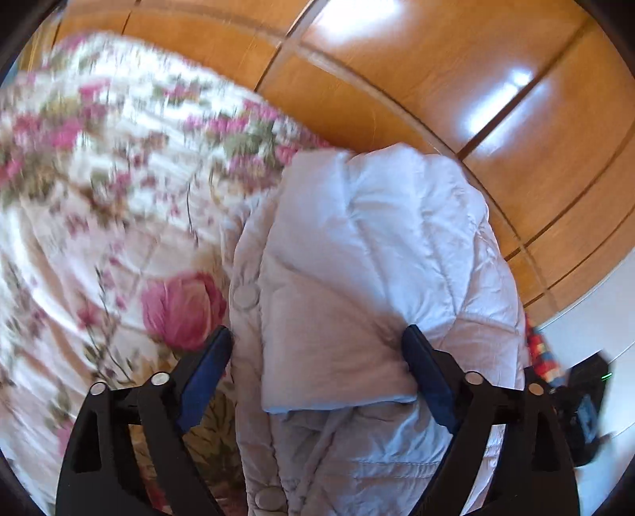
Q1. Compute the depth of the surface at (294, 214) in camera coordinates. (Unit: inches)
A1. It's 5.3 in away.

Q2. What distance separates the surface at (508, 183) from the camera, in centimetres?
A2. It's about 41.8 cm away.

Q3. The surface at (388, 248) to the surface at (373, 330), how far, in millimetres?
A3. My estimate is 48 mm.

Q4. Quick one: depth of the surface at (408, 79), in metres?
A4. Looks like 0.312 m.

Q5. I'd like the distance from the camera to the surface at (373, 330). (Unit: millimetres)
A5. The depth is 108 mm.

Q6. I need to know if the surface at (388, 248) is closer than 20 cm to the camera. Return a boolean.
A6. True

